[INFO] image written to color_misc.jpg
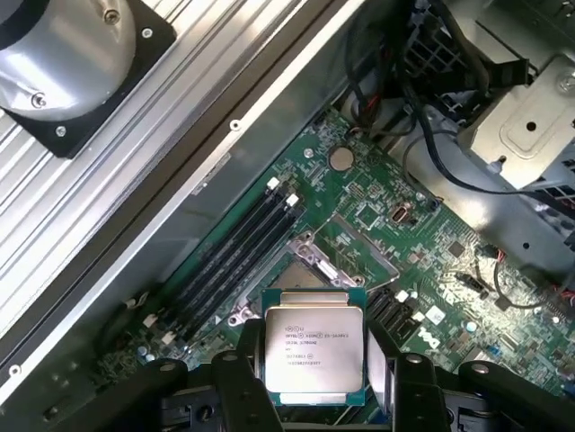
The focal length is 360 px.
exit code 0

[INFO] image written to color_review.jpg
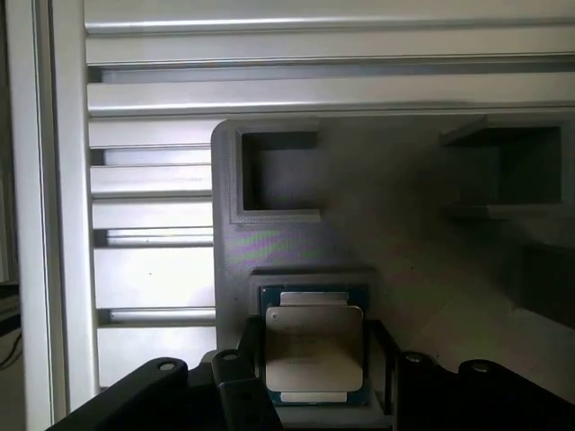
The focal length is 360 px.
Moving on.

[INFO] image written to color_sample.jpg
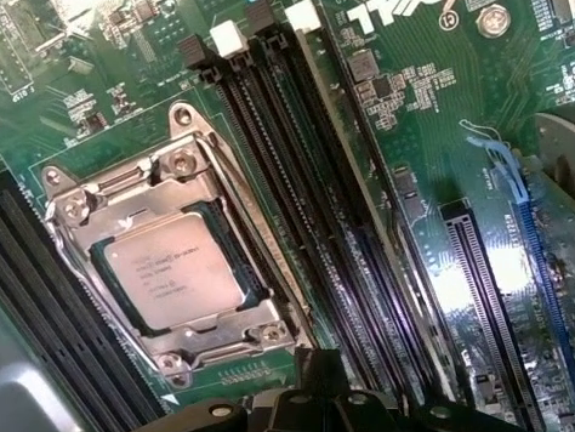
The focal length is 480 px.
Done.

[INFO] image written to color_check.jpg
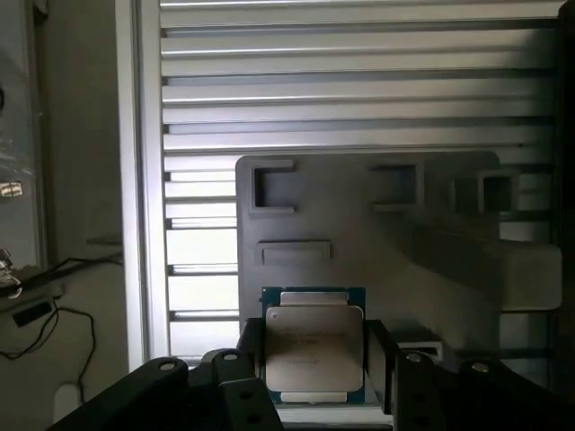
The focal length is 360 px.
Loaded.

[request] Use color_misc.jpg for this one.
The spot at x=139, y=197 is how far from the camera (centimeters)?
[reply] 14.7 cm.
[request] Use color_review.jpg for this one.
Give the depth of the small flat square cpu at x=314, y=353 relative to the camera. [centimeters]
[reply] 15.0 cm.
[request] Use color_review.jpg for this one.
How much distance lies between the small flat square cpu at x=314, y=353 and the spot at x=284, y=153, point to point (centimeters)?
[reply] 8.9 cm.
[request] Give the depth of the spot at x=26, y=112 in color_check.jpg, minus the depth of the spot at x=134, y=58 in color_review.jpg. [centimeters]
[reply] 82.2 cm.
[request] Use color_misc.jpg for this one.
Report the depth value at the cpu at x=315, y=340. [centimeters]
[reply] 13.4 cm.
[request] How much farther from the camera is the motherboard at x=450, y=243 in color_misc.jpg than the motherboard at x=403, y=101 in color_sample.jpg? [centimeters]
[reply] 15.6 cm.
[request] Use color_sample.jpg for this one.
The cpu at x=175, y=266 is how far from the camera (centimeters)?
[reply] 16.6 cm.
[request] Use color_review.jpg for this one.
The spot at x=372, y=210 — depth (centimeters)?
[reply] 16.4 cm.
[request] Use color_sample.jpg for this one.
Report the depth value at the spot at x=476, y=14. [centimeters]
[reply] 12.8 cm.
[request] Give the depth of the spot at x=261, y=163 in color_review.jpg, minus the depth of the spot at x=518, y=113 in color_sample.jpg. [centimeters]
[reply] 2.9 cm.
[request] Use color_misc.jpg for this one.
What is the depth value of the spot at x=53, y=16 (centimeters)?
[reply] 23.3 cm.
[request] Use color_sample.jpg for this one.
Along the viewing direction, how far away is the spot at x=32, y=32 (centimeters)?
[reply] 15.0 cm.
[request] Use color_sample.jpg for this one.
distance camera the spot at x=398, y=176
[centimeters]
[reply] 14.7 cm.
